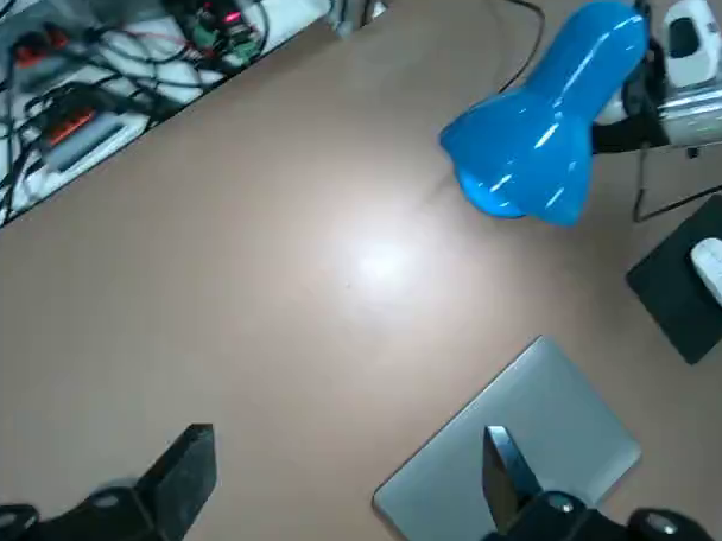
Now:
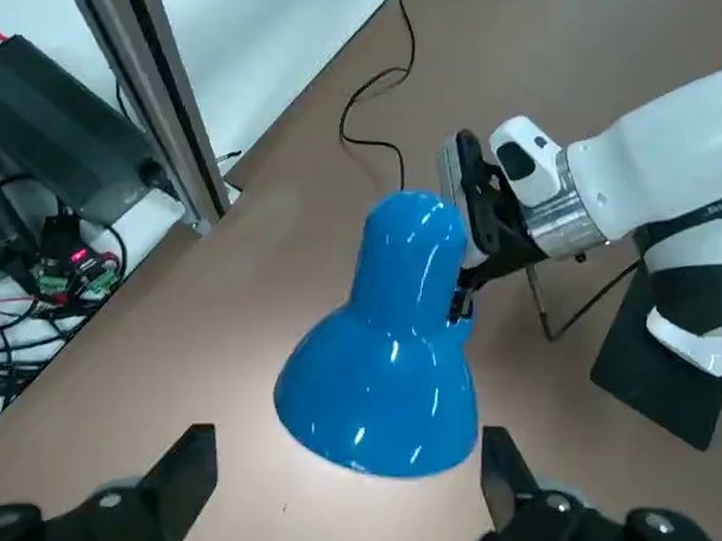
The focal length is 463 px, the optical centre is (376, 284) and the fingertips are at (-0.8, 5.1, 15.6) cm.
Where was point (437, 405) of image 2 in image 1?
[570, 173]
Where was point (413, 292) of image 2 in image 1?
[587, 79]
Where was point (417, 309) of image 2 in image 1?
[583, 93]
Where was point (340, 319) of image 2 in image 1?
[516, 92]
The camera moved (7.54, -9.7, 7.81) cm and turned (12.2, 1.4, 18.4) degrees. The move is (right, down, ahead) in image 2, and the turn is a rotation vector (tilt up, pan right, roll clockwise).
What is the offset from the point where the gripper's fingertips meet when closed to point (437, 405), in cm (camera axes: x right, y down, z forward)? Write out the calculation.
Match in image 1: (570, 173)
Lens distortion: small
Without the rotation = (570, 173) rotated by (-12.2, -1.4, -18.4) degrees = (522, 222)
Parallax in y = 222 - 405 = -183 px
Pixels from centre = 222 - 284 = -62 px
Depth = (focal length · move down - pixels from centre · move ahead) / parallax = (463 · (-9.7) - (-62) · 7.81) / (-183) = (-4491.1 - (-484.22)) / (-183) = -4006.88 / (-183) = 21.9 cm
Right of the camera = (x - centre x) · depth / focal length = (437 - 376) · 21.9 / 463 = 2.9 cm
Down from the camera = (y - centre y) · depth / focal length = (405 - 284) · 21.9 / 463 = 5.7 cm
From the fingertips = (right, down, depth) - fingertips = (2.9, 5.7, 21.9) - (-0.8, 5.1, 15.6) = (3.7, 0.6, 6.3) cm
Between the fingers? no
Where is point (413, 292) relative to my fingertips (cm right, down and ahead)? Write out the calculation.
Match in image 1: (587, 79)
Lens distortion: small
Without the rotation = (587, 79) rotated by (-12.2, -1.4, -18.4) degrees = (504, 140)
Parallax in y = 140 - 292 = -152 px
Pixels from centre = 140 - 284 = -144 px
Depth = (focal length · move down - pixels from centre · move ahead) / parallax = (463 · (-9.7) - (-144) · 7.81) / (-152) = (-4491.1 - (-1124.64)) / (-152) = -3366.46 / (-152) = 22.1 cm
Right of the camera = (x - centre x) · depth / focal length = (413 - 376) · 22.1 / 463 = 1.8 cm
Down from the camera = (y - centre y) · depth / focal length = (292 - 284) · 22.1 / 463 = 0.4 cm
From the fingertips = (right, down, depth) - fingertips = (1.8, 0.4, 22.1) - (-0.8, 5.1, 15.6) = (2.6, -4.7, 6.5) cm
Between the fingers? no
